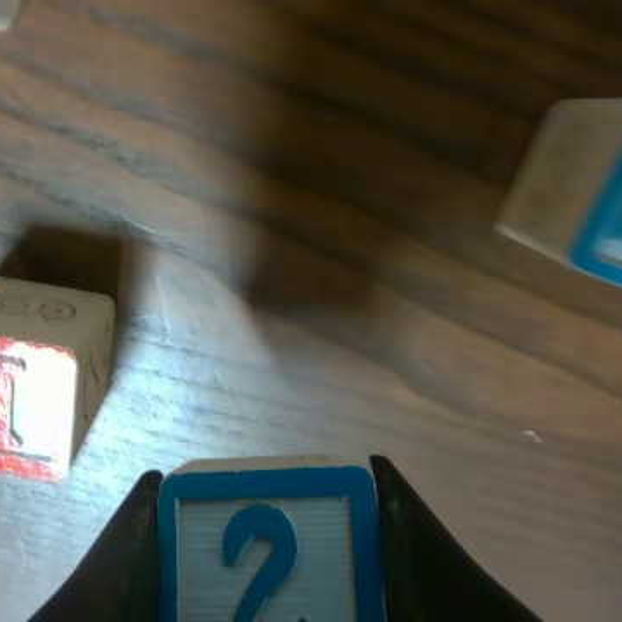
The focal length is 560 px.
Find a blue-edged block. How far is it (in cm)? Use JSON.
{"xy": [280, 503], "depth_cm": 7.6}
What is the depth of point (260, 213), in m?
0.123
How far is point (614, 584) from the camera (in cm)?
15.9
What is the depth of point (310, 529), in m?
0.075
